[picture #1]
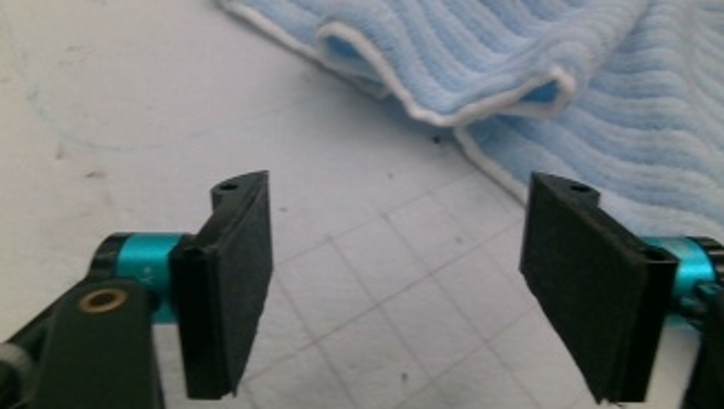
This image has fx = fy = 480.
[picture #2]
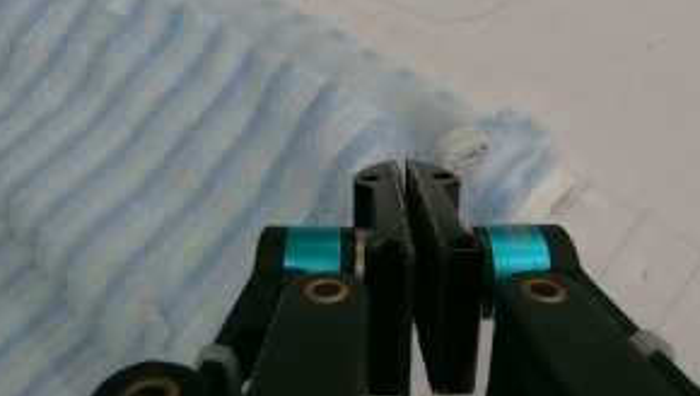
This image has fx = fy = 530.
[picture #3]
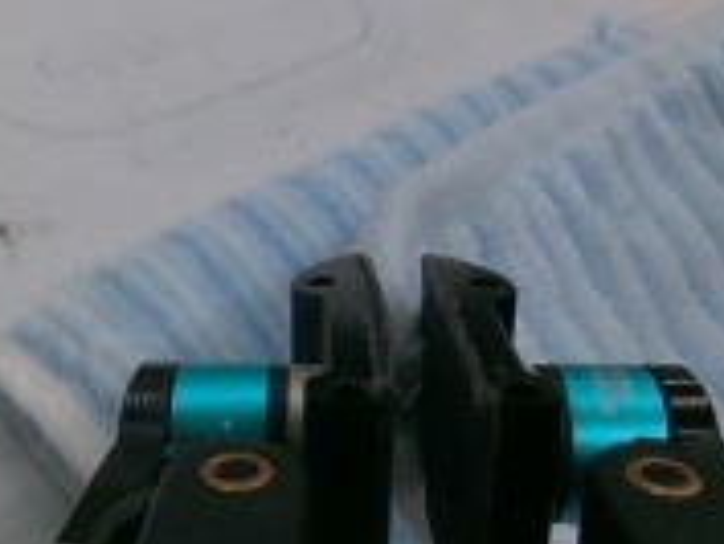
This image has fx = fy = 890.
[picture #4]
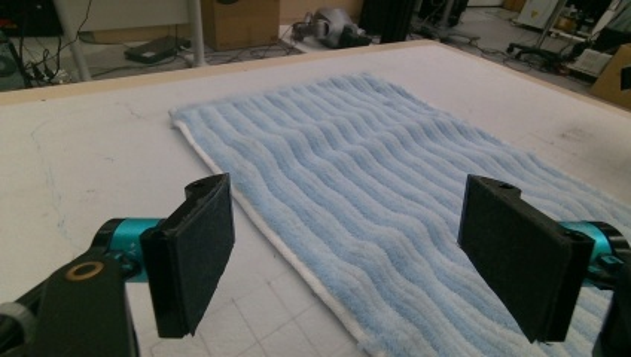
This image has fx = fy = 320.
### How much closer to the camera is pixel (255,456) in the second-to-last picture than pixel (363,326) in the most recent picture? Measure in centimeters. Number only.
8.5

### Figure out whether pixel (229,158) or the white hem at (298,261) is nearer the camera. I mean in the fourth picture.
white hem at (298,261)

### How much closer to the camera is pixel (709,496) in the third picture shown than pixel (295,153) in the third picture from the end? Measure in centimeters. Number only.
10.0

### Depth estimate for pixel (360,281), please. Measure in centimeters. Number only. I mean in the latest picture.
17.6

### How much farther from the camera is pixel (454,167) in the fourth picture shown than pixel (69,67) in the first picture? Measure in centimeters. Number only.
10.9

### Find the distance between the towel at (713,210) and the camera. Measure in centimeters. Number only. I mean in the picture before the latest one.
23.1

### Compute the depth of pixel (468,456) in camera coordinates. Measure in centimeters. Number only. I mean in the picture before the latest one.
8.7

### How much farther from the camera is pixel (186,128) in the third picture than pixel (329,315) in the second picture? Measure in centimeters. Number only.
16.6

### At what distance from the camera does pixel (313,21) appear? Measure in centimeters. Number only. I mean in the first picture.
21.3

